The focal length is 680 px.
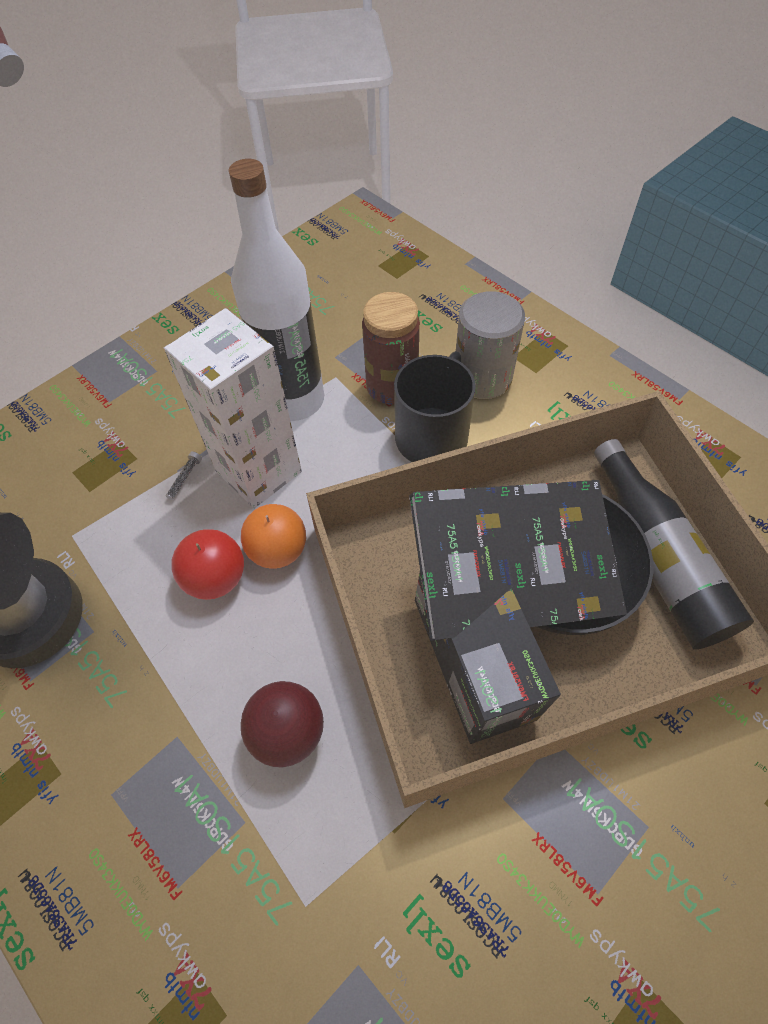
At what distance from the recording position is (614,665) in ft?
2.158

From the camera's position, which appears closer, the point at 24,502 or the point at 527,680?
the point at 527,680

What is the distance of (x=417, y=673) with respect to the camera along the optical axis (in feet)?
2.160

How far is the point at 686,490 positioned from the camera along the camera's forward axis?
0.732 meters

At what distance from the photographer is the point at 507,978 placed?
0.536 metres

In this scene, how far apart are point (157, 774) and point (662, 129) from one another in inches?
110.87

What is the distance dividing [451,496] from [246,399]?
0.211 meters

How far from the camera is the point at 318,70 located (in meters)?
1.914

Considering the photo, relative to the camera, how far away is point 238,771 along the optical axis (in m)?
0.619

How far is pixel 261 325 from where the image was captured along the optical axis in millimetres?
691

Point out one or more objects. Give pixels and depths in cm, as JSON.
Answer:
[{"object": "book", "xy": [515, 553], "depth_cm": 60.7}, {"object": "jar", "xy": [388, 341], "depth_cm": 73.9}]

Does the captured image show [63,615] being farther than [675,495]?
No

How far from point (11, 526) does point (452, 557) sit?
1.261 feet

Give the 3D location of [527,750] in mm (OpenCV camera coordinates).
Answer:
(117, 194, 551)

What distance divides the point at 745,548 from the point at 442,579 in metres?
0.316

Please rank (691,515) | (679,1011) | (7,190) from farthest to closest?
(7,190)
(691,515)
(679,1011)

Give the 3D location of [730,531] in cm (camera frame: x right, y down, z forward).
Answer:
(34.8, 2.0, 67.9)

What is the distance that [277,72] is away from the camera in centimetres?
191.4
